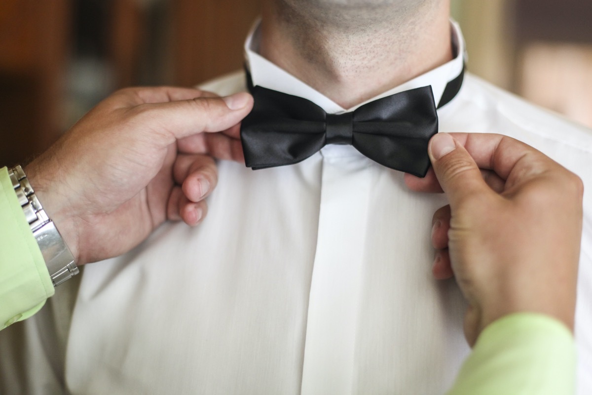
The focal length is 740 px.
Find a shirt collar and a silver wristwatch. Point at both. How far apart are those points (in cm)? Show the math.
Shirt collar: pixel (305, 91), depth ≈ 46.0 cm
Silver wristwatch: pixel (44, 230), depth ≈ 42.7 cm
Gap across the image ≈ 17.3 cm
Depth gap = 46.0 − 42.7 = 3.3 cm
Total distance = √(gap across the image² + depth gap²) = √(17.3² + 3.3²) = 17.6 cm
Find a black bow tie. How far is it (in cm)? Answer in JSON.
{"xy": [357, 127], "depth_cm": 42.0}
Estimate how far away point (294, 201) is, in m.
0.45
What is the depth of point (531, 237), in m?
0.35
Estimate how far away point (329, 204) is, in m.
0.43
